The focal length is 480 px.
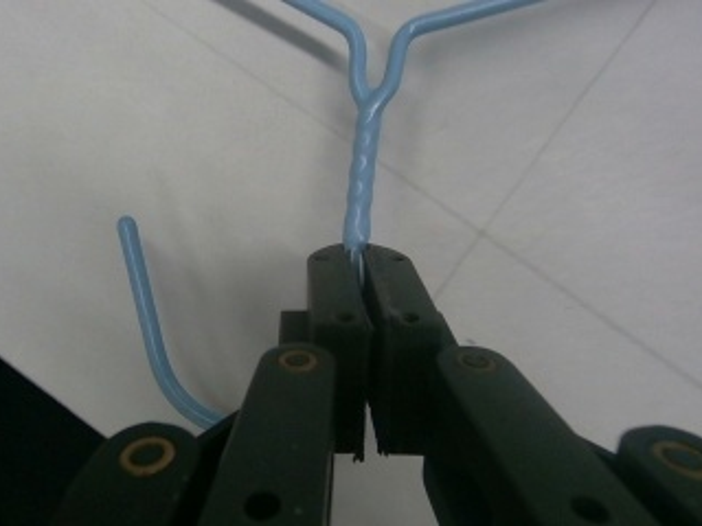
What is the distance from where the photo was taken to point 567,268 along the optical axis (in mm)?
129

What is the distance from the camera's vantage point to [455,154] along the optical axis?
0.421 ft

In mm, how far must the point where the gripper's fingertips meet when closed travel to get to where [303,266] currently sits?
21

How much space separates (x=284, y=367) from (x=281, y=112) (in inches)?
3.21

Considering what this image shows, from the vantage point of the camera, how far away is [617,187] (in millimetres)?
128

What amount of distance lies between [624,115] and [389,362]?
9.9cm

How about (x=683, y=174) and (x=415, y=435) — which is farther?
(x=683, y=174)

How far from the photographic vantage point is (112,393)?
0.130 metres

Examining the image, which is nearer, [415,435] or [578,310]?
[415,435]

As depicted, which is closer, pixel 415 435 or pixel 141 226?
pixel 415 435

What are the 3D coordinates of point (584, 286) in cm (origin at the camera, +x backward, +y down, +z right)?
(-12.9, 0.6, 6.0)

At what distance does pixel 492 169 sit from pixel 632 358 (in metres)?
0.061

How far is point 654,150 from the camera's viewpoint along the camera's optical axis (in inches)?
5.04

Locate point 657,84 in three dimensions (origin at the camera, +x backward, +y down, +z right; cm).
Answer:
(-12.8, -4.6, 7.8)

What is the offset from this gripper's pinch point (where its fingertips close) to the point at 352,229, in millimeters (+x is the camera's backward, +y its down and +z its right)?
(-13, -15, 1)

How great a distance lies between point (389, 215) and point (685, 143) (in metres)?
0.077

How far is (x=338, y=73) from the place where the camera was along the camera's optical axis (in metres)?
0.128

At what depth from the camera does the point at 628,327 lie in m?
0.129

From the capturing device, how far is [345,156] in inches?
5.05

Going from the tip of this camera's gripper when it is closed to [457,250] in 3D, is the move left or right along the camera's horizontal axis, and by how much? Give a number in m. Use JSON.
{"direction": "right", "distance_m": 0.029}

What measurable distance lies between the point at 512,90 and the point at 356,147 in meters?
0.043

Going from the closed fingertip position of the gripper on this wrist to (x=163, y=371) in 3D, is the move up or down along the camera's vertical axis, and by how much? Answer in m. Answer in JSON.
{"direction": "down", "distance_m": 0.024}

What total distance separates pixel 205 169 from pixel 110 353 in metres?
0.059

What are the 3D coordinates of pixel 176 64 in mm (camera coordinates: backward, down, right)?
(-128, -55, -48)

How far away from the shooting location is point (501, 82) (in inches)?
5.03
